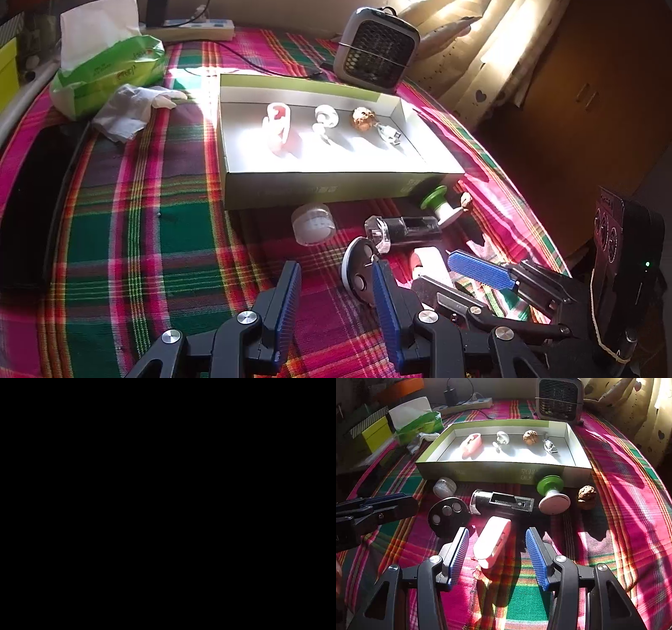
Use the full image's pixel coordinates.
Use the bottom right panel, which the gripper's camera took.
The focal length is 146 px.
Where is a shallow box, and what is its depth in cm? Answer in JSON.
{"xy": [485, 473], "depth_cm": 18.0}
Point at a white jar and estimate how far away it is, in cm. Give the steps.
Position in the image: (444, 487)
Endpoints: (439, 498), (450, 479)
Apparent size = sqrt((450 - 439)^2 + (498 - 479)^2) = 22 px
Real size ≈ 2.7 cm
Distance = focal length * real size / apparent size = 146 * 2.7 / 22 = 17.9 cm
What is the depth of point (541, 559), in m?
0.078
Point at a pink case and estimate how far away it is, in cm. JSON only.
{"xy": [494, 541], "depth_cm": 11.6}
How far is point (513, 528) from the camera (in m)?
0.148
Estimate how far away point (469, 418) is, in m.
0.385
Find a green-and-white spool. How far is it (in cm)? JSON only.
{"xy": [551, 489], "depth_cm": 14.6}
